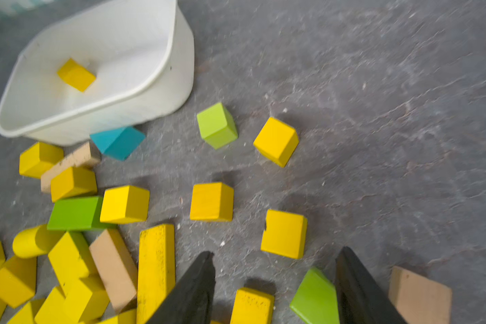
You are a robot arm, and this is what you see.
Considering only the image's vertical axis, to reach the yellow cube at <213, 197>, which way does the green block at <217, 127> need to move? down
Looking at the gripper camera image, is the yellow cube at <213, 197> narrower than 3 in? yes
